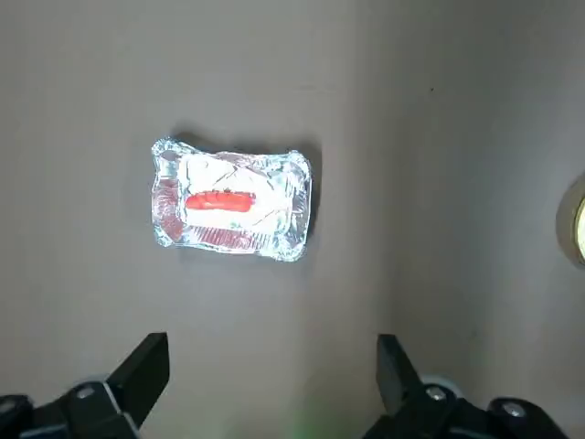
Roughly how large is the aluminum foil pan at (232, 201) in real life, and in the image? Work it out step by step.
Physical size ≈ 22.4 cm
Edge pixels: (152, 191), (309, 208)
Size in the image = sqrt((309 - 152)^2 + (208 - 191)^2) = 158 px
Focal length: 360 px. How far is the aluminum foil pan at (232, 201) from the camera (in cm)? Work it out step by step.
Distance = focal length * physical size / size in the image = 360 * 22.4 / 158 = 51.0 cm
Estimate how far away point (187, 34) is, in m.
0.489
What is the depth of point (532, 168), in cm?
51.1
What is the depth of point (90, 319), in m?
0.600
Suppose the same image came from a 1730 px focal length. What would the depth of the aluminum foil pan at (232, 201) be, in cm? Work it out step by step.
Distance = focal length * physical size / size in the image = 1730 * 22.4 / 158 = 245.3 cm
